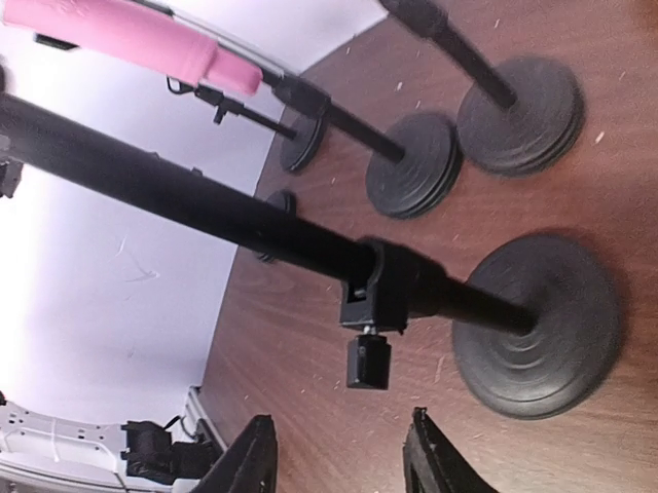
Looking at a transparency of this image from its reverse side, is the stand at <521, 113> to the left or right? Answer: left
Relative to the pink microphone at <124, 30>, is a leftward gripper move in the camera view a move away from or toward it? Answer: toward
In a list sorted by increasing x-coordinate, would an object exactly at the image centre come after or before the stand at <521, 113>? Answer: before
If you pull the pink microphone at <124, 30> toward the centre of the photo, on which side of it are you, right or left? Answer: right
